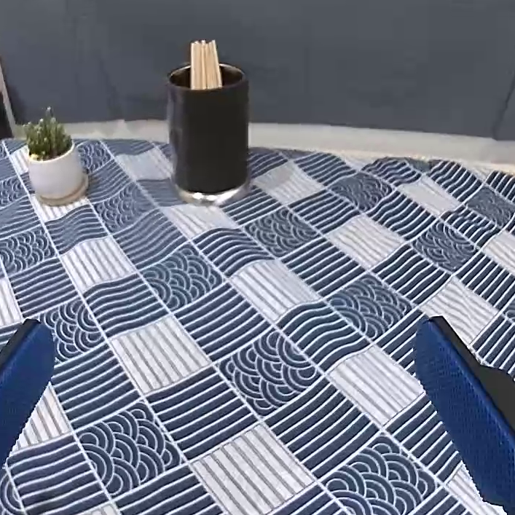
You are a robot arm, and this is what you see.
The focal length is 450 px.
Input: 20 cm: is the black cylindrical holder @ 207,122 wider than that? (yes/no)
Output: No
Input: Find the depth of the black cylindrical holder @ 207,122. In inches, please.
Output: Approx. 21.3 in
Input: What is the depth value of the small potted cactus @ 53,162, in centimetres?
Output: Approx. 56.6 cm
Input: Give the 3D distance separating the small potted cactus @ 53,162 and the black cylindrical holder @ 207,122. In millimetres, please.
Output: Approx. 214 mm
